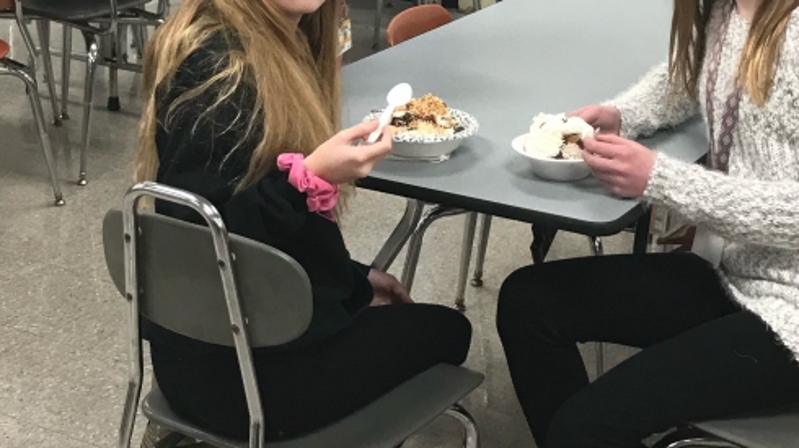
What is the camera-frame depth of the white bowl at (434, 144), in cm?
205.7
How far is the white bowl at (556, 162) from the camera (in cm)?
201.4
